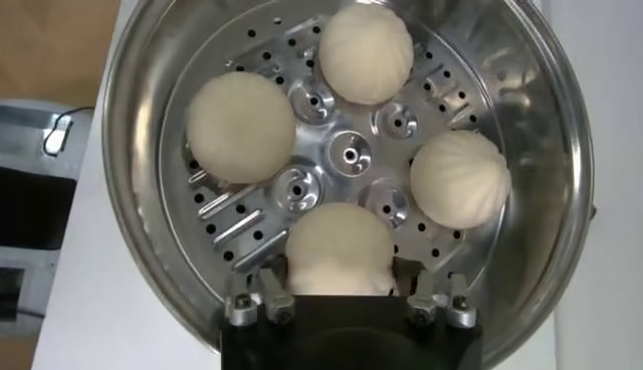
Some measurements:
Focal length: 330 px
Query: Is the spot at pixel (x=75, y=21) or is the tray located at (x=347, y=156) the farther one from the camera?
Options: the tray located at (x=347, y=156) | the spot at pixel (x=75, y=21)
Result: the spot at pixel (x=75, y=21)
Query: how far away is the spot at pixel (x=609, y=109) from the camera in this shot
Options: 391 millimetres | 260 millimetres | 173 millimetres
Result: 391 millimetres
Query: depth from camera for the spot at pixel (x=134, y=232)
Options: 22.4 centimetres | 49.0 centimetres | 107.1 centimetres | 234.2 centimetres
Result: 22.4 centimetres
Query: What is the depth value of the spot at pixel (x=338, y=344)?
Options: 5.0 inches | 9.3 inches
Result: 5.0 inches
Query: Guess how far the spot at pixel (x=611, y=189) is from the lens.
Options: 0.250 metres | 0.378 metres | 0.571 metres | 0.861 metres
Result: 0.378 metres
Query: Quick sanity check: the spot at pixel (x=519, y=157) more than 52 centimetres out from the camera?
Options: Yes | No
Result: No
